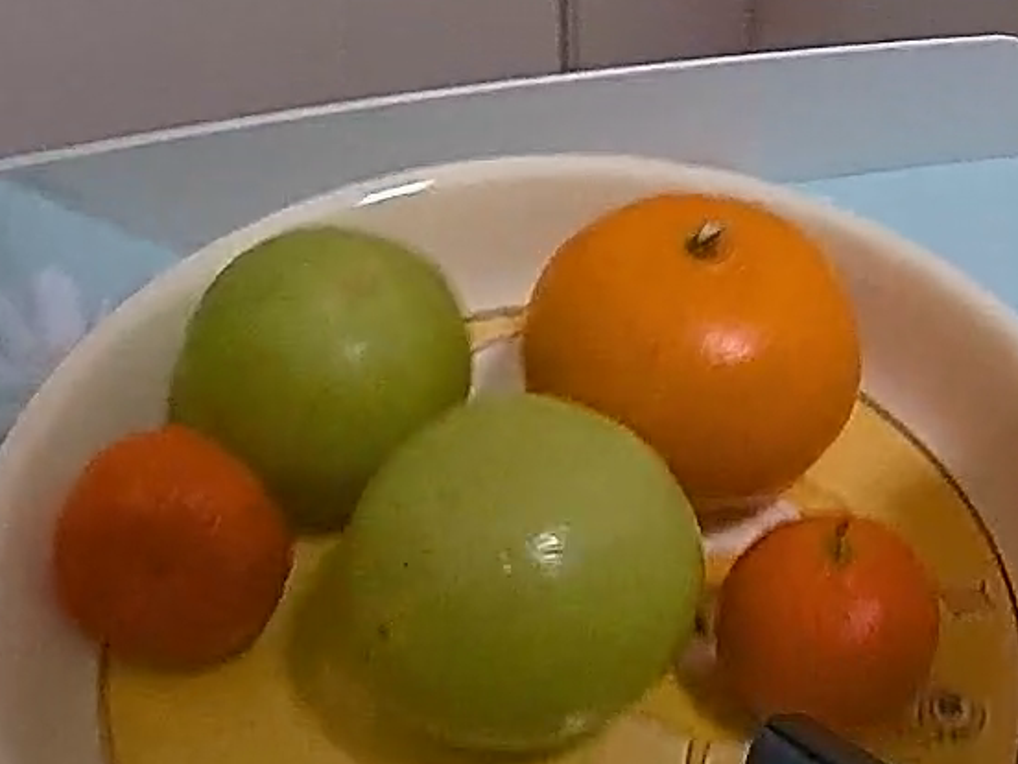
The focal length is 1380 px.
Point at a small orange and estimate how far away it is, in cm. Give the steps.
Location: (168, 541)
Endpoints: (71, 492), (271, 612)
Size in the image = √((271 - 71)² + (612 - 492)²) = 233 px
Actual size ≈ 3.9 cm
Depth = focal length · actual size / size in the image = 1380 · 3.9 / 233 = 23.1 cm
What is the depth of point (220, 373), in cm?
24.0
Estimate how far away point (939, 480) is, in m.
0.250
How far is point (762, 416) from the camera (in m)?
0.228
